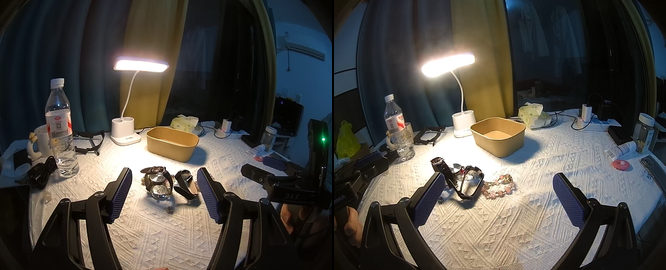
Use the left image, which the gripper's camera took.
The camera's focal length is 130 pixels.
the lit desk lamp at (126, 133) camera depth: 46.7 centimetres.
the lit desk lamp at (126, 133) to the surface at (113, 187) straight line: 39.8 centimetres.
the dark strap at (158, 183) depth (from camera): 23.5 centimetres.
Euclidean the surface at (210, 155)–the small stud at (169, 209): 27.0 centimetres.
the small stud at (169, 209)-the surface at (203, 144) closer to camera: The small stud at (169, 209).
